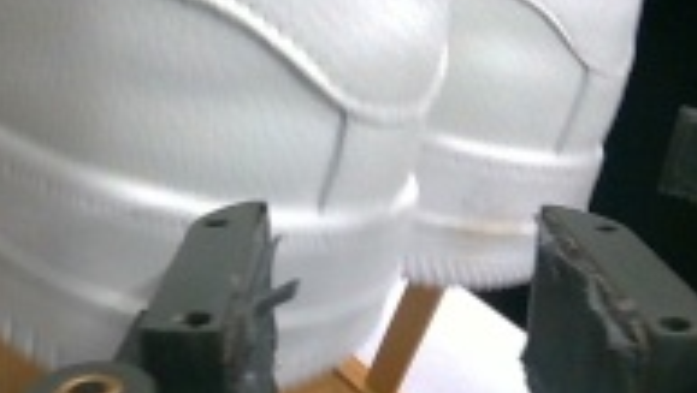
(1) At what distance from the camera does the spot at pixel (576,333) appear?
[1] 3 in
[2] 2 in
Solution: 1
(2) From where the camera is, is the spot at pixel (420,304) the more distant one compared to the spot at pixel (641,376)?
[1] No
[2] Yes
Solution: 2
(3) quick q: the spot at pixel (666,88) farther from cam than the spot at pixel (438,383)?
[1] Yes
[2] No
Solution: 1
